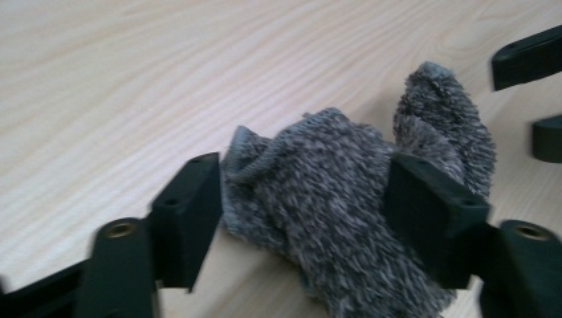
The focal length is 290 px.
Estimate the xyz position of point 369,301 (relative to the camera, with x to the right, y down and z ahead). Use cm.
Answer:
(2.9, 4.6, 9.3)

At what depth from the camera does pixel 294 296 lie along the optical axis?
14.2cm

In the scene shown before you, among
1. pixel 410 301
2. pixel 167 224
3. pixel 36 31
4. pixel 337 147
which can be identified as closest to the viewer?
pixel 167 224

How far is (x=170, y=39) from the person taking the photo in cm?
21.1

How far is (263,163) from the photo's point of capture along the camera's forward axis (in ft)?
0.399

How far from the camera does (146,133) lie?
0.173 metres

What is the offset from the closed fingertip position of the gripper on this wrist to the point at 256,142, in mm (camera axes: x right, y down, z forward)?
(-22, -16, 30)

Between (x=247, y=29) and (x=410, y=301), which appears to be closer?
(x=410, y=301)

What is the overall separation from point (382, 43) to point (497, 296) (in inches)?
9.02

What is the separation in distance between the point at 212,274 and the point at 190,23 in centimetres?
18.6

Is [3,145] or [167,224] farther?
[3,145]

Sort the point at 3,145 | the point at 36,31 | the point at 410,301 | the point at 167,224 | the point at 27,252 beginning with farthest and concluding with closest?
1. the point at 36,31
2. the point at 3,145
3. the point at 27,252
4. the point at 410,301
5. the point at 167,224

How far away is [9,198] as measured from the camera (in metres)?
0.144

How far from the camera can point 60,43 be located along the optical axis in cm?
19.5

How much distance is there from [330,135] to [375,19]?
0.646 feet

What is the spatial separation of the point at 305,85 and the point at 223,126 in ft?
0.227

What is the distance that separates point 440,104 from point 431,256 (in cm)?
9.1

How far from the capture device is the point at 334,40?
0.782 ft

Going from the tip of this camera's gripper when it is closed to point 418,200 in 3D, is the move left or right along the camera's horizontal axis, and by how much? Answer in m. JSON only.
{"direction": "right", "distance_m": 0.029}

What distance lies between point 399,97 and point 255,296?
0.565 feet

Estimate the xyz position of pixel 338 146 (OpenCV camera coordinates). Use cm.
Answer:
(2.3, -0.5, 11.4)

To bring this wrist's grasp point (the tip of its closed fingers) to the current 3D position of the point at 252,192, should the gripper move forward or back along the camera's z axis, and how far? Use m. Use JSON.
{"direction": "forward", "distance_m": 0.023}

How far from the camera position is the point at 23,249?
0.135 metres

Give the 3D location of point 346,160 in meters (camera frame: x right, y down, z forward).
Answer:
(0.025, 0.001, 0.110)

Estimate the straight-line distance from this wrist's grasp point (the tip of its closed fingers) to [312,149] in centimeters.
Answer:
1.2

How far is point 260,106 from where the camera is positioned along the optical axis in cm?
19.4

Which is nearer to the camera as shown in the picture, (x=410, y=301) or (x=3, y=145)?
(x=410, y=301)
